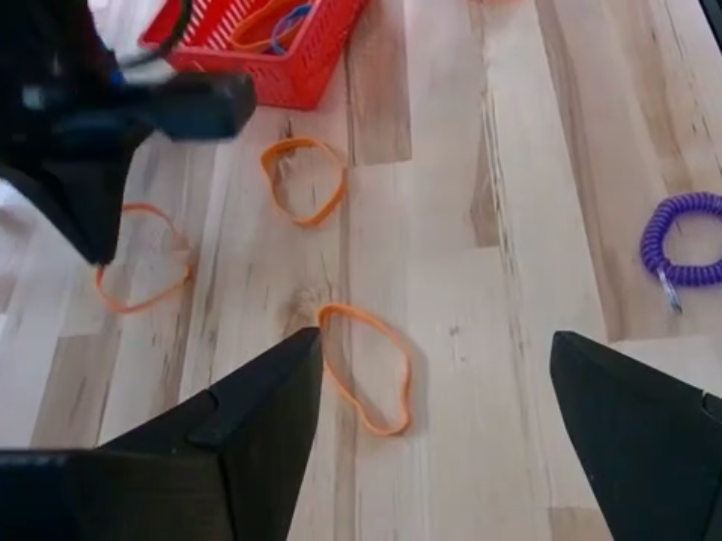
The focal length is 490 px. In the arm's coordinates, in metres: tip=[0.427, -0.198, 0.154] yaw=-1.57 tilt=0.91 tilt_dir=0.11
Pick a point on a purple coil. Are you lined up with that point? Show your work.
Purple coil: pixel (691, 203)
Going straight down, the gripper lands at: (453, 465)
Gap right in the image ≈ 0.125 m
Gap up in the image ≈ 0.114 m
Image right, in the arm's axes = (cos(yaw), sin(yaw)) = (cos(-1.57), sin(-1.57)) = (0.001, -1.000)
Image up, in the arm's axes = (-sin(yaw), cos(yaw)) = (1.000, 0.001)
Move = gap right × image right + gap up × image up = 0.125 × (0.001, -1.000) + 0.114 × (1.000, 0.001) = (0.114, -0.125) m
New position = tip + move = (0.427, -0.198) + (0.114, -0.125) = (0.541, -0.323) m
Length of the move = √(0.114² + (-0.125)²) = 0.169 m
Lined up (within 0.02 m)? 0.169 ≥ 0.02, so no
